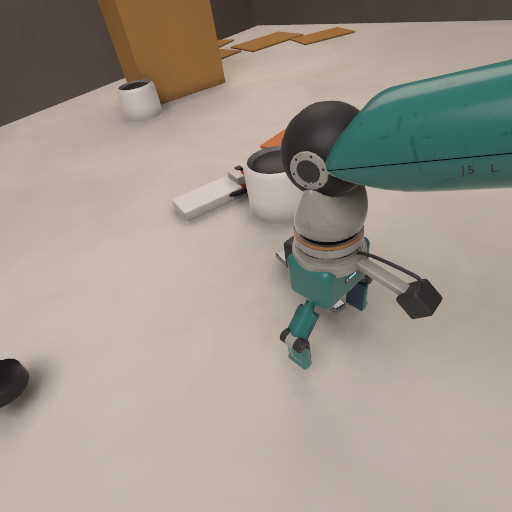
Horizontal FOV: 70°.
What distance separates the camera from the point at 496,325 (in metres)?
0.433

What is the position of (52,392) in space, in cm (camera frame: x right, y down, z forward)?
(-25.3, 17.0, 45.5)

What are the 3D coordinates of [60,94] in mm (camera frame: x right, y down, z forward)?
(-1491, -1231, 2786)

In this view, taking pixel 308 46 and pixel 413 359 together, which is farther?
pixel 308 46

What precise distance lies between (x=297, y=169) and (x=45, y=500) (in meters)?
0.399

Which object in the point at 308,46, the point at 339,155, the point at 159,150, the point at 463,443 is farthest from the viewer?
the point at 308,46

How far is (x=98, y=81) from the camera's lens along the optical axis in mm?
2964

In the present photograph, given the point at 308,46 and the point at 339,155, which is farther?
the point at 308,46

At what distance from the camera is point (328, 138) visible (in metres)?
0.250

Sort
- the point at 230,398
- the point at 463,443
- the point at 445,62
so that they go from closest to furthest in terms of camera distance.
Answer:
1. the point at 463,443
2. the point at 230,398
3. the point at 445,62

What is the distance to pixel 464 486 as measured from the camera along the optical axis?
31.9 centimetres

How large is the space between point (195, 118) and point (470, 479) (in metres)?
1.075

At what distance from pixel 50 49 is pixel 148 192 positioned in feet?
8.511

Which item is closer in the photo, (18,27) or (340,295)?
(340,295)

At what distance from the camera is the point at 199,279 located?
571 millimetres

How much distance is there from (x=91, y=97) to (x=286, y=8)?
2.934 meters

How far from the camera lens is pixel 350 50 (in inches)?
56.57

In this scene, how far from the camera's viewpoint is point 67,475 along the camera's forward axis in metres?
0.377

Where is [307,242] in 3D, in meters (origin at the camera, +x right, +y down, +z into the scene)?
(0.046, -0.012, 0.326)

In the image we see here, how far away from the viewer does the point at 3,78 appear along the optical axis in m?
2.489

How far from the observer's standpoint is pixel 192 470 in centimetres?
36.2

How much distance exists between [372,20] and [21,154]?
3.192m

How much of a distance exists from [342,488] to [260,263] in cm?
32.4
